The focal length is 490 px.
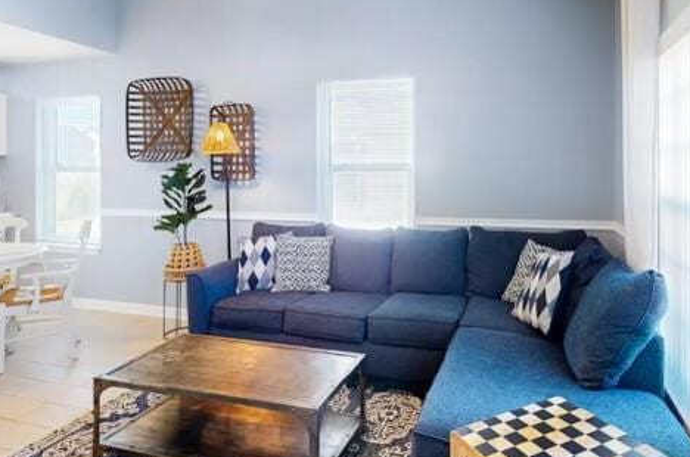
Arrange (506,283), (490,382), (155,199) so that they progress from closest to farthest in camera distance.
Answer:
(490,382) → (506,283) → (155,199)

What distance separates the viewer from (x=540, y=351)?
2.17 metres

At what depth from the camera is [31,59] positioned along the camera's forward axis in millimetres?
4959

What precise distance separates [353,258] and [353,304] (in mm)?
494

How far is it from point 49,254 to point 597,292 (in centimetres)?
505

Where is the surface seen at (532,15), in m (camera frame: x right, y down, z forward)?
(1.31, -1.48, 3.35)

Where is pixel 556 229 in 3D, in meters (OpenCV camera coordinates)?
(1.50, 0.00, 3.42)

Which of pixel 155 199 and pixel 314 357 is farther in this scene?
pixel 155 199

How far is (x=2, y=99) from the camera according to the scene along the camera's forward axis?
5.23m

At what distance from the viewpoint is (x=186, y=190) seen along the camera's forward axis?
4.33 meters

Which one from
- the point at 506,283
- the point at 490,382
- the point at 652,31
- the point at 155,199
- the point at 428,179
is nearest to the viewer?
the point at 490,382

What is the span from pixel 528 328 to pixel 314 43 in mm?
2744

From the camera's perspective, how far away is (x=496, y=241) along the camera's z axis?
324 cm

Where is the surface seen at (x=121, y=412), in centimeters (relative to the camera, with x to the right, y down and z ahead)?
(-117, 96, 268)

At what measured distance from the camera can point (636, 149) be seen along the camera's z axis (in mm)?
2224

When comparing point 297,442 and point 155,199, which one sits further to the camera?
point 155,199

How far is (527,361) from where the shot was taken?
2029 millimetres

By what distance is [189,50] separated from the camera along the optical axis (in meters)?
4.42

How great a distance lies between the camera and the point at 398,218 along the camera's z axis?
388cm

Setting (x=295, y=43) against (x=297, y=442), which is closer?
(x=297, y=442)

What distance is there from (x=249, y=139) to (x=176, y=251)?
109 centimetres

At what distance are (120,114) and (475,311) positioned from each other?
3.76 meters

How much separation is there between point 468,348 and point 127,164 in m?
3.78
